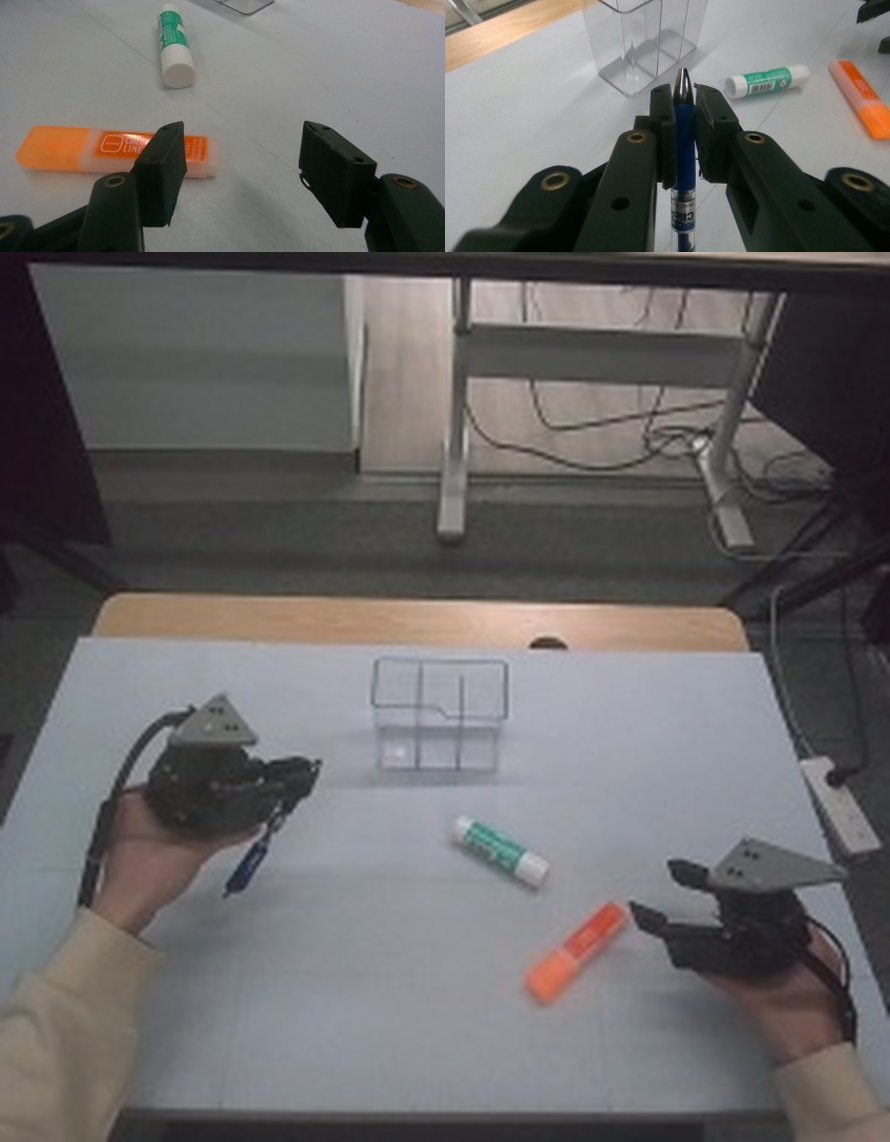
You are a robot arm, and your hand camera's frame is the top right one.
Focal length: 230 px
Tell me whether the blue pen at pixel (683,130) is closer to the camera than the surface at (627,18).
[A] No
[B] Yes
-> B
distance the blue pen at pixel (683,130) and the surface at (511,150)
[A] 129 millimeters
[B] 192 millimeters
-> B
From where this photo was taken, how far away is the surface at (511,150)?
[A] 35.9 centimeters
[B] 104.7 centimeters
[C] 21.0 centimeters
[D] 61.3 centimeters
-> C
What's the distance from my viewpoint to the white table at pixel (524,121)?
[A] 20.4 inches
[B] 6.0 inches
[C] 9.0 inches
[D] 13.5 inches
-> C
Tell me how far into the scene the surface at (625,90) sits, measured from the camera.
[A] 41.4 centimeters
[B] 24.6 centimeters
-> B
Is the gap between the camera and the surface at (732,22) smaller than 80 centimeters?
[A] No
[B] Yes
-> B
